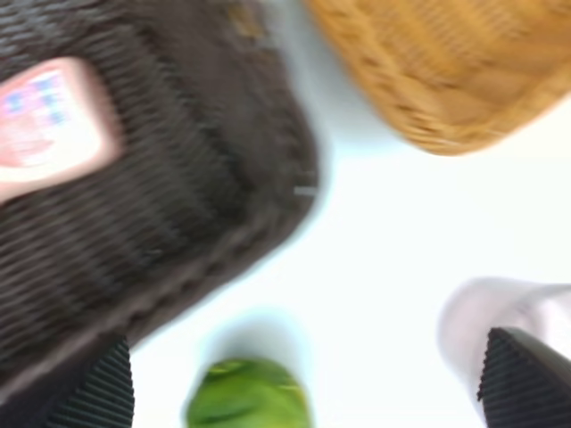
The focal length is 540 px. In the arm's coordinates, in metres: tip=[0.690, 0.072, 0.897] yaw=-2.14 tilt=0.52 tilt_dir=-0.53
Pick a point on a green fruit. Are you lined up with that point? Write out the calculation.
Green fruit: pixel (243, 392)
Spot straight below the gripper: (303, 309)
Error right in the image ≈ -0.027 m
Error up in the image ≈ -0.033 m
Image right, in the arm's axes = (cos(yaw), sin(yaw)) = (cos(-2.14), sin(-2.14)) = (-0.539, -0.842)
Image up, in the arm's axes = (-sin(yaw), cos(yaw)) = (0.842, -0.539)
Move = error right × image right + error up × image up = -0.027 × (-0.539, -0.842) + (-0.033) × (0.842, -0.539) = (-0.013, 0.041) m
Goal = tip + move = (0.690, 0.072) + (-0.013, 0.041) = (0.677, 0.113) m
Length of the move = √((-0.013)² + 0.041²) = 0.043 m
Lined up (within 0.02 m)? 0.043 ≥ 0.02, so no
